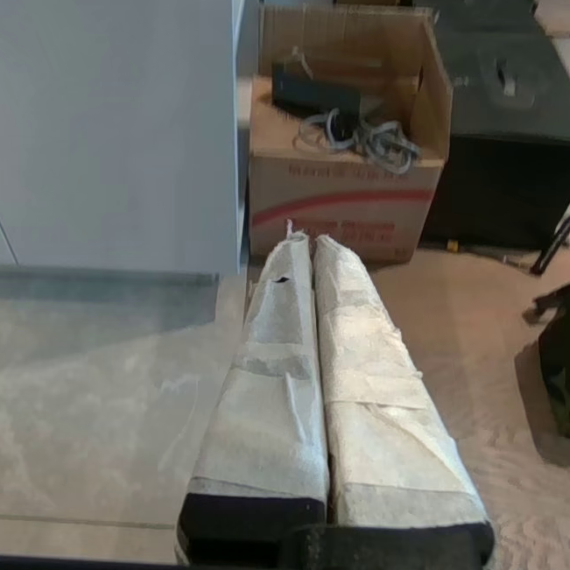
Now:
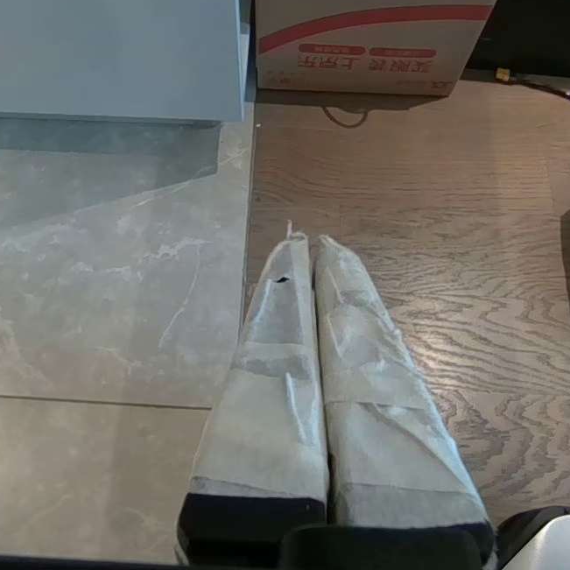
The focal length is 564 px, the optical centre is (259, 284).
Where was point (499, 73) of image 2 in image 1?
[449, 244]
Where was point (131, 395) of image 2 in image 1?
[130, 516]
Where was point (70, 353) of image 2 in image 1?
[74, 476]
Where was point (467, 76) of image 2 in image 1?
[422, 246]
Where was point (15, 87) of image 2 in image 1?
[53, 244]
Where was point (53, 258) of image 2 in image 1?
[66, 390]
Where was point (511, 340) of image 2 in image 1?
[482, 464]
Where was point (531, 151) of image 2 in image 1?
[482, 304]
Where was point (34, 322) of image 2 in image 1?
[43, 447]
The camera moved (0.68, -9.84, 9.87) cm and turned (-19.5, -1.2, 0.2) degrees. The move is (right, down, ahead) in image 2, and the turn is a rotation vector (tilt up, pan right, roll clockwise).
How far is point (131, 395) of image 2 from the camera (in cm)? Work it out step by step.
Match in image 1: (130, 516)
Lens distortion: small
Corrected for the turn = (130, 516) rotated by (19.5, 1.2, -0.2) degrees = (152, 312)
Disparity in y = 312 - 395 = -83 px
Pixels from centre = 312 - 284 = 28 px
Depth = (focal length * move down - pixels from centre * move ahead) / disparity = (564 * (-9.84) - 28 * 9.87) / (-83) = (-5549.76 - 276.36) / (-83) = -5826.12 / (-83) = 70.2 cm
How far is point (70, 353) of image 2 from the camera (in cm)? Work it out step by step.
Match in image 1: (74, 476)
Lens distortion: small
Corrected for the turn = (74, 476) rotated by (19.5, 1.2, -0.2) degrees = (97, 277)
Disparity in y = 277 - 353 = -76 px
Pixels from centre = 277 - 284 = -7 px
Depth = (focal length * move down - pixels from centre * move ahead) / disparity = (564 * (-9.84) - (-7) * 9.87) / (-76) = (-5549.76 - (-69.09)) / (-76) = -5480.67 / (-76) = 72.1 cm
